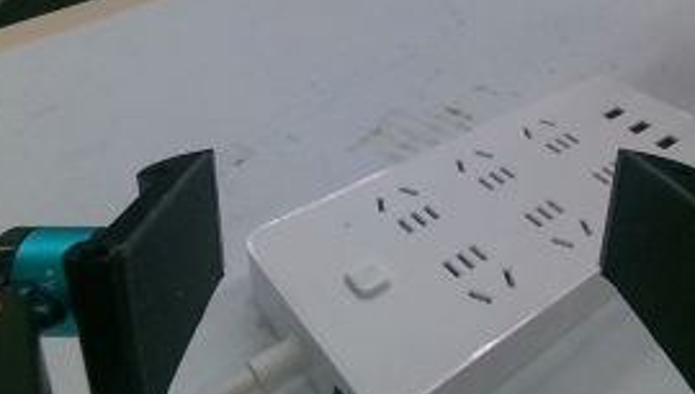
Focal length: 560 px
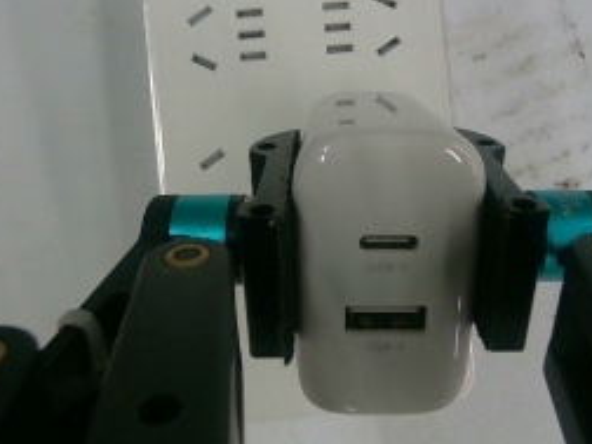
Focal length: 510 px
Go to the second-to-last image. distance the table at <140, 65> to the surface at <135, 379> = 32.0 centimetres
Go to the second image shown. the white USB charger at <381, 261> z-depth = 8.9 centimetres
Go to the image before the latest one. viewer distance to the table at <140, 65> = 35.7 centimetres
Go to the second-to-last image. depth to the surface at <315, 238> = 20.3 centimetres
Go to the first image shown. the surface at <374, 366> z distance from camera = 16.5 centimetres
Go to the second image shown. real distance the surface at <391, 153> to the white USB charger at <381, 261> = 1.9 centimetres
